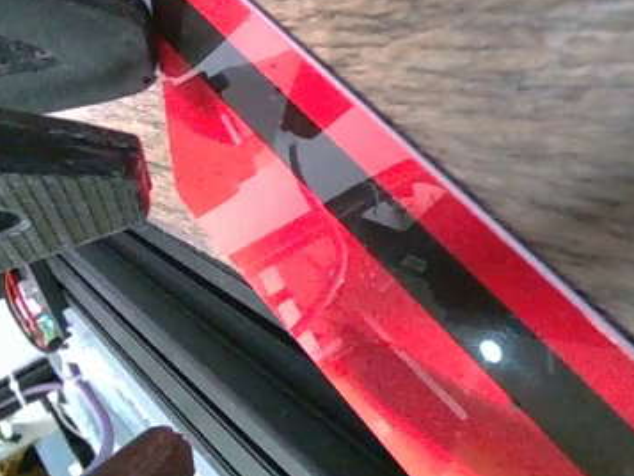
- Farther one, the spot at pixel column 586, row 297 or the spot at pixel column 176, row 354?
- The spot at pixel column 176, row 354
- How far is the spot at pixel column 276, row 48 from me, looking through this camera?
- 7.5 centimetres
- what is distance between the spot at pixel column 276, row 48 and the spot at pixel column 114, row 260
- 19.6 centimetres
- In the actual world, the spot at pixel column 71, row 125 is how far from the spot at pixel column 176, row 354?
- 12.4 centimetres
